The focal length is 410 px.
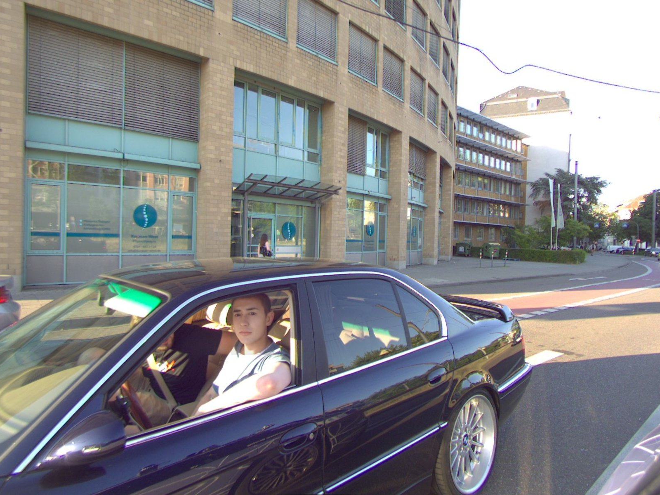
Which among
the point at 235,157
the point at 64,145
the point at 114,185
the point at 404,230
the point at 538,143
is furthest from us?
the point at 538,143

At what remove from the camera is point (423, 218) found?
25709 mm

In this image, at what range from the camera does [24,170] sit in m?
10.3

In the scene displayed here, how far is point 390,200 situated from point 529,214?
1936 inches

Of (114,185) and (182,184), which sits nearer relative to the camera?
(114,185)

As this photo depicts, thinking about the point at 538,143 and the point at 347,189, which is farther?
the point at 538,143

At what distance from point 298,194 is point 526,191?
55.4m

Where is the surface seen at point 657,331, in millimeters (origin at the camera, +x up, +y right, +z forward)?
(-1447, 5860, 7504)

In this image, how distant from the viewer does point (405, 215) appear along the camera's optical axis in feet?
69.5

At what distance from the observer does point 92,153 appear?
436 inches

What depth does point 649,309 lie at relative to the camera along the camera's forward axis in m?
10.2

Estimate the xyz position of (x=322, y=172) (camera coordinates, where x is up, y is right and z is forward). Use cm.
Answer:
(299, -33, 1695)

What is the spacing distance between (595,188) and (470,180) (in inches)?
647

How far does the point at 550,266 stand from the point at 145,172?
87.9ft

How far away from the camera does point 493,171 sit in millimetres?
52047

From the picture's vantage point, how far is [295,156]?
18.6 metres

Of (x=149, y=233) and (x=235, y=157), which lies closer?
(x=149, y=233)

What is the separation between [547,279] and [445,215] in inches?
468

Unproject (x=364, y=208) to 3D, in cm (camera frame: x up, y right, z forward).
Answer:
(205, 189, 2245)

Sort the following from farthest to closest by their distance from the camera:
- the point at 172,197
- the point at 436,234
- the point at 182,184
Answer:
the point at 436,234
the point at 182,184
the point at 172,197

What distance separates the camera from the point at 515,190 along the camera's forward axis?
58242 mm

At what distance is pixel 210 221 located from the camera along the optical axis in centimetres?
1281

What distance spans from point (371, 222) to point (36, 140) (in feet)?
44.7
